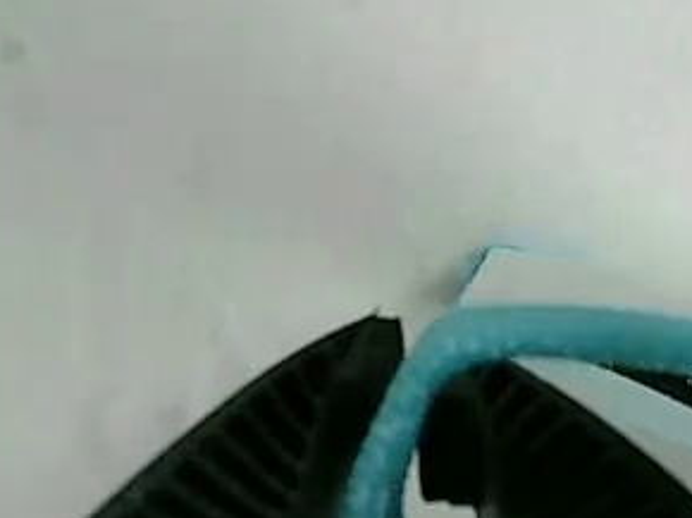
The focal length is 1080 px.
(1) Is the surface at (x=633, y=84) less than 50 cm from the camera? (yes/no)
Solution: yes
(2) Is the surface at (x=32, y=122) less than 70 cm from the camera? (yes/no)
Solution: yes
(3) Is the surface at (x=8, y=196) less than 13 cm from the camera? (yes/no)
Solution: no
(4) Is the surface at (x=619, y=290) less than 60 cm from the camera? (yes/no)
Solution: yes
